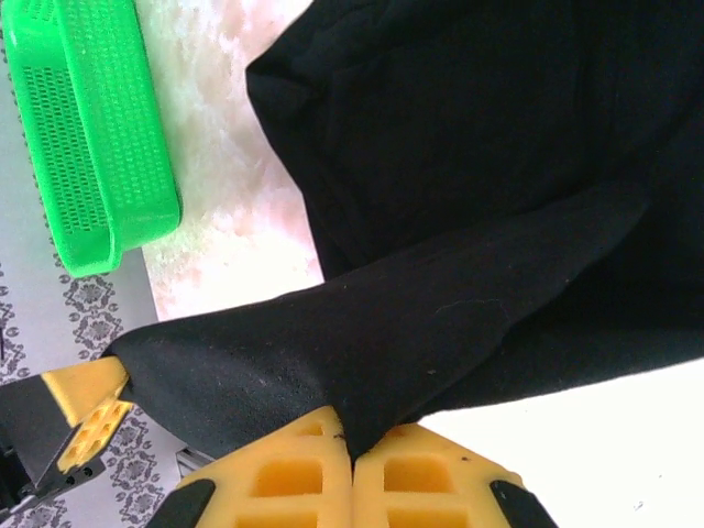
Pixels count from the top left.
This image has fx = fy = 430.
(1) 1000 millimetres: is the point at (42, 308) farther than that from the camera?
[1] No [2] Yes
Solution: 1
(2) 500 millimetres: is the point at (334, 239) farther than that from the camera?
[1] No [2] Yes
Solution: 1
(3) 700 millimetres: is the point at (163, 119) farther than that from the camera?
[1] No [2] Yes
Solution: 1
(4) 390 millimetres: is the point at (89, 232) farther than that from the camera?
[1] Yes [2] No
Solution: 1
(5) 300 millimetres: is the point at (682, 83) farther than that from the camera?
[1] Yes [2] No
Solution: 2
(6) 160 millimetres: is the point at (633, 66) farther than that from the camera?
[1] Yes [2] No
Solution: 1
